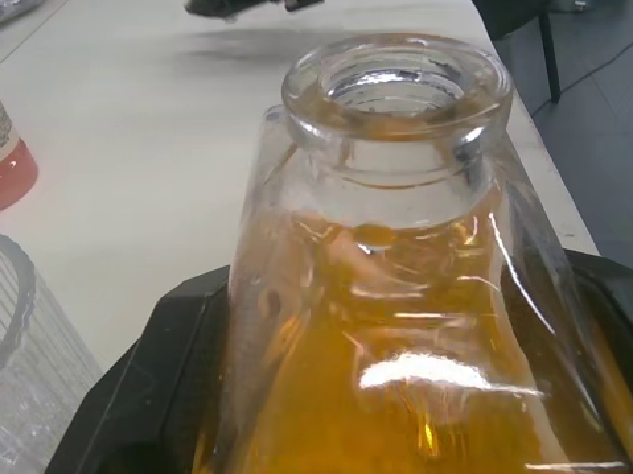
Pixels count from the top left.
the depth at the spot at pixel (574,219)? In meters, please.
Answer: 0.239 meters
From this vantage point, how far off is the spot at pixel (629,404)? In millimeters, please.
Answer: 63 millimeters
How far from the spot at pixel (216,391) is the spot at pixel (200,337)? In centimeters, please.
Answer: 0.7 centimeters
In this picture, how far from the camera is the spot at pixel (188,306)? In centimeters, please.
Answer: 7.4 centimeters
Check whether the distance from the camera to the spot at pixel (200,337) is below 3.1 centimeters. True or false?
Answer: false
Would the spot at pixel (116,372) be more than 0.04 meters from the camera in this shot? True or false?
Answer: true
